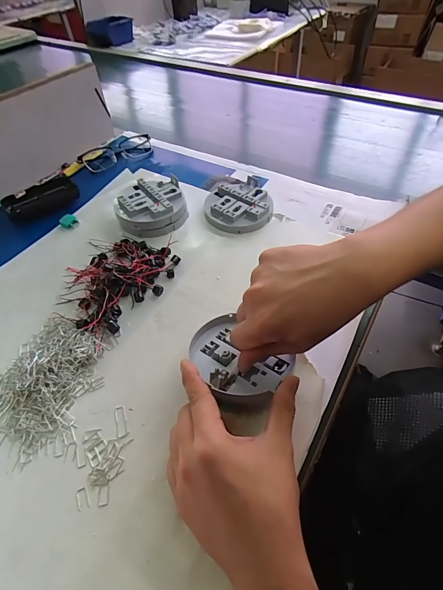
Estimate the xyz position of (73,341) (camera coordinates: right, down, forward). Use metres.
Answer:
(-0.160, 0.050, 0.346)

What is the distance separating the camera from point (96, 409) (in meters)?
0.31

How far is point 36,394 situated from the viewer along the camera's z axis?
31.1 centimetres

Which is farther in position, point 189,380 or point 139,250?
point 139,250

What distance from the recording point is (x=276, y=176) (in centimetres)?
54.2

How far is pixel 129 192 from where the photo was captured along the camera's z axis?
0.48 m

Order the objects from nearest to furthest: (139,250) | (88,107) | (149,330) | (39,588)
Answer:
(39,588) → (149,330) → (139,250) → (88,107)

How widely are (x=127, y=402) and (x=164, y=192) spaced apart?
0.989ft

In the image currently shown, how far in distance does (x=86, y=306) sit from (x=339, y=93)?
79.8 centimetres

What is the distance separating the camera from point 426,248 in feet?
0.81

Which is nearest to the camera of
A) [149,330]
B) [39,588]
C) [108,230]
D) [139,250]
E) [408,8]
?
[39,588]

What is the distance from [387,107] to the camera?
0.73 meters

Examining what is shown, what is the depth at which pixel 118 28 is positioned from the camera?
1073mm

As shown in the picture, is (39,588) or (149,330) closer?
(39,588)

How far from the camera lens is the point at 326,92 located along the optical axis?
0.79m

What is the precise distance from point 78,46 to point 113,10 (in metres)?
0.42

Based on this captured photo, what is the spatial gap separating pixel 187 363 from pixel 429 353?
1.22 metres

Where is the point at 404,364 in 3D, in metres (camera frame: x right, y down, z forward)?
(0.694, 0.263, 1.209)

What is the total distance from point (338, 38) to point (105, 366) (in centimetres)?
273.9

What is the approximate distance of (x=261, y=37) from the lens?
108.3 cm

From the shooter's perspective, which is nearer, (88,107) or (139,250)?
(139,250)

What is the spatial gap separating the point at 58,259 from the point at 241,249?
0.26 metres

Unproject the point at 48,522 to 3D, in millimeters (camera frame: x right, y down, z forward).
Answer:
(-138, 182, 255)
